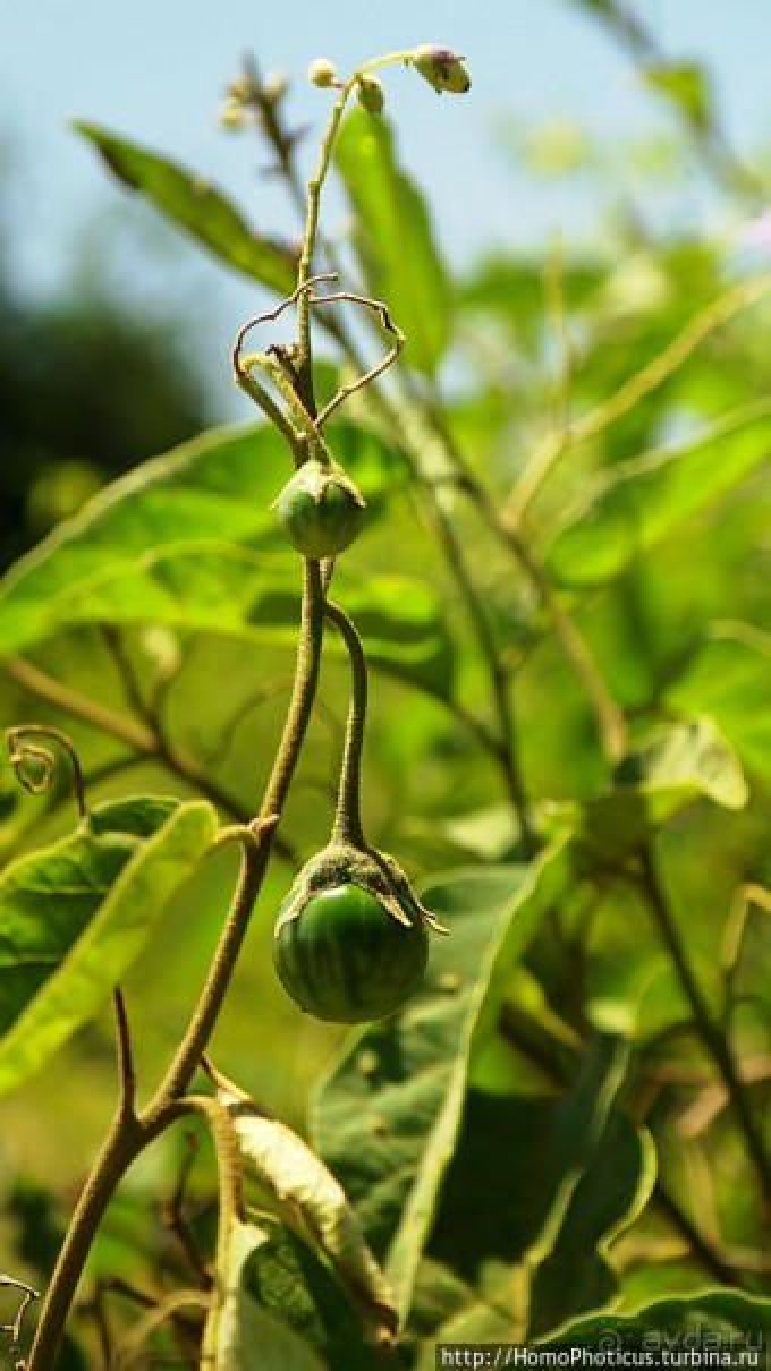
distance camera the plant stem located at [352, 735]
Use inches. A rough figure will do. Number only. 16
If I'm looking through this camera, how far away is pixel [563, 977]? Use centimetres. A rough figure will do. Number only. 64
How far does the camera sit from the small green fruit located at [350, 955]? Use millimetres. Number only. 405
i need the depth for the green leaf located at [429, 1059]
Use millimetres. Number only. 555
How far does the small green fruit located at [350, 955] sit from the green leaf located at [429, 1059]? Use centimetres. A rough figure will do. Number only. 15
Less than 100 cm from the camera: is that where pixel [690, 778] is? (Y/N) Y
